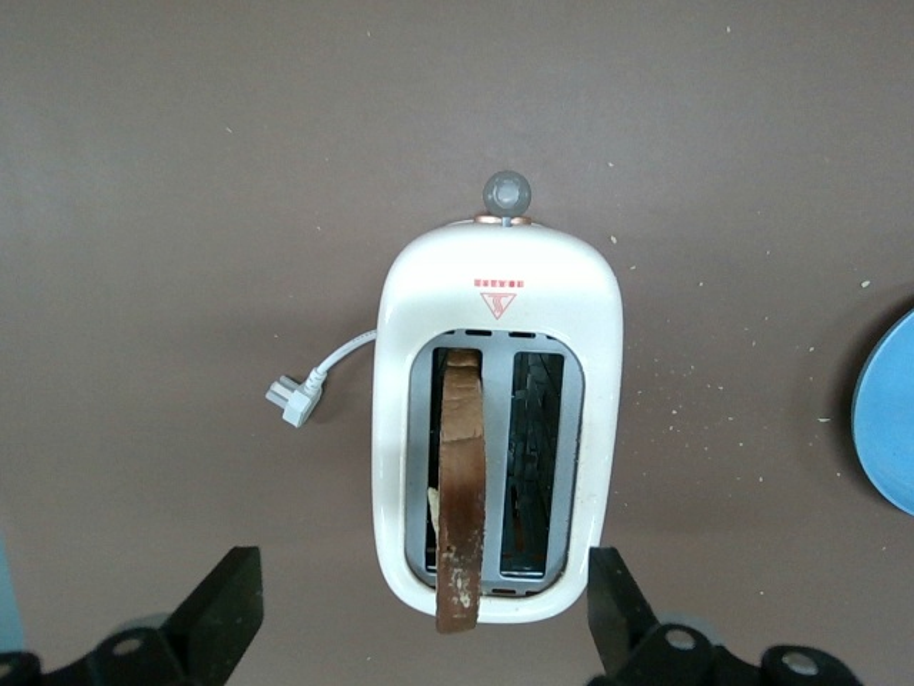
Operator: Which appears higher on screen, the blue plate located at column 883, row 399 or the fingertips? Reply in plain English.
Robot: In the frame, the blue plate located at column 883, row 399 appears higher than the fingertips.
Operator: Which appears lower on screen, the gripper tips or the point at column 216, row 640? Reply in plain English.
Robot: In the picture, the point at column 216, row 640 appears lower than the gripper tips.
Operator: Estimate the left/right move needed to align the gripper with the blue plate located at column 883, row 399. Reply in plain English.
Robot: It's 0.339 metres to the right.
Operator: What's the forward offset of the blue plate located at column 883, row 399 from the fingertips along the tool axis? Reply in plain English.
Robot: Around 0.265 metres forward.
